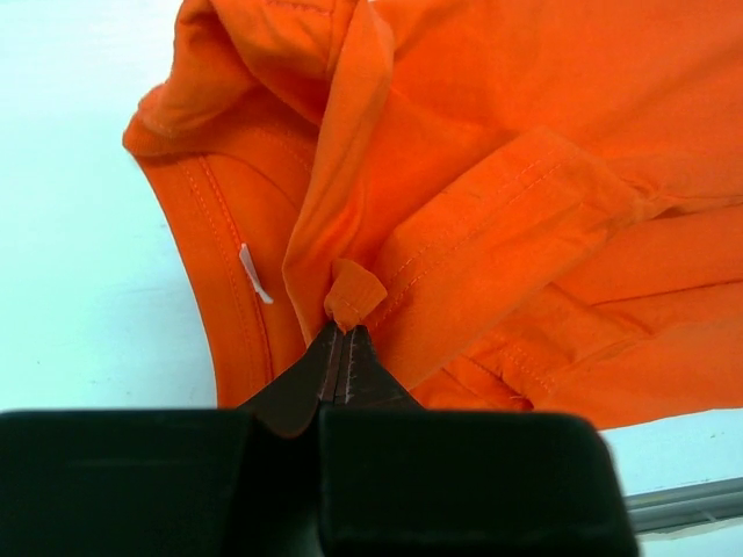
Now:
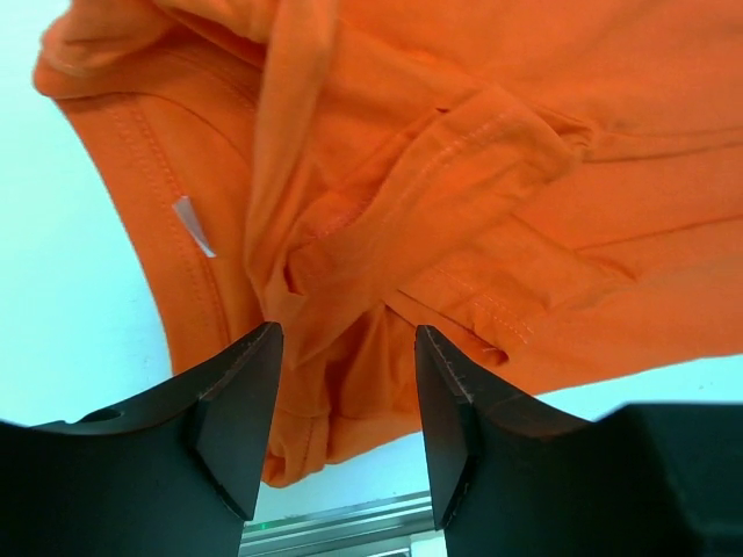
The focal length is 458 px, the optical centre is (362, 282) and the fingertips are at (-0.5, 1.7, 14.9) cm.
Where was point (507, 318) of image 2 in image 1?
[534, 369]
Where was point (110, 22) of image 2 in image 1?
[201, 88]
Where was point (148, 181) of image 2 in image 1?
[211, 230]
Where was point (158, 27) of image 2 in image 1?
[238, 90]
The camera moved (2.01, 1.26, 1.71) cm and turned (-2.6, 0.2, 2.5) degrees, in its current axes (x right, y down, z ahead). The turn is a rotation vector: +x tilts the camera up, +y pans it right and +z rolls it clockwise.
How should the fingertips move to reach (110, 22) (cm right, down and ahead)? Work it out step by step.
Match in image 1: (201, 88)
Lens distortion: small
Without the rotation = (201, 88) rotated by (2.6, -0.2, -2.5) degrees = (187, 70)
Shift in x = 187 − 110 = 77 px
Pixels from centre = 187 − 362 = -175 px
Depth = (focal length × move right − pixels from centre × move ahead) ÷ shift = (458 × 2.01 − (-175) × 1.71) ÷ 77 = (920.58 − (-299.25)) ÷ 77 = 1219.83 ÷ 77 = 15.8 cm
Right of the camera ≈ -8.8 cm
Down from the camera ≈ -9.1 cm
From the fingertips = (right, down, depth) − fingertips = (-8.8, -9.1, 15.8) − (-0.5, 1.7, 14.9) = (-8.3, -10.8, 0.9) cm
Would the fingertips close on that exact spot? no
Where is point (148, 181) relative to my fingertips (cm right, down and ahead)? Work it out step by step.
Match in image 1: (211, 230)
Lens distortion: small
Without the rotation = (211, 230) rotated by (2.6, -0.2, -2.5) degrees = (206, 215)
Shift in x = 206 − 148 = 58 px
Pixels from centre = 206 − 362 = -156 px
Depth = (focal length × move right − pixels from centre × move ahead) ÷ shift = (458 × 2.01 − (-156) × 1.71) ÷ 58 = (920.58 − (-266.76)) ÷ 58 = 1187.34 ÷ 58 = 20.5 cm
Right of the camera = (x − centre x) × depth ÷ focal length = (148 − 362) × 20.5 ÷ 458 = -9.6 cm
Down from the camera = (y − centre y) × depth ÷ focal length = (181 − 282) × 20.5 ÷ 458 = -4.5 cm
From the fingertips = (right, down, depth) − fingertips = (-9.6, -4.5, 20.5) − (-0.5, 1.7, 14.9) = (-9.1, -6.2, 5.6) cm
Would the fingertips close on that exact spot? no
